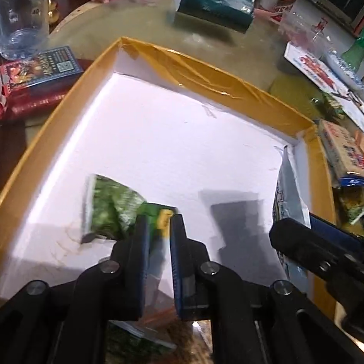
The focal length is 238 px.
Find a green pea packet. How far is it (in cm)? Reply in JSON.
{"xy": [117, 213], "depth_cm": 13.3}
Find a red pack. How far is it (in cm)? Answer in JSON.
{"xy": [32, 81], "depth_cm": 20.2}
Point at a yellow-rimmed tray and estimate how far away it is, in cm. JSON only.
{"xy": [213, 73], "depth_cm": 21.2}
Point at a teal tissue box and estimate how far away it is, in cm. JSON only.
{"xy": [213, 0], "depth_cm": 33.8}
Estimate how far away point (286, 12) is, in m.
0.456
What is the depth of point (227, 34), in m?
0.436
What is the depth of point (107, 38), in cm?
31.6
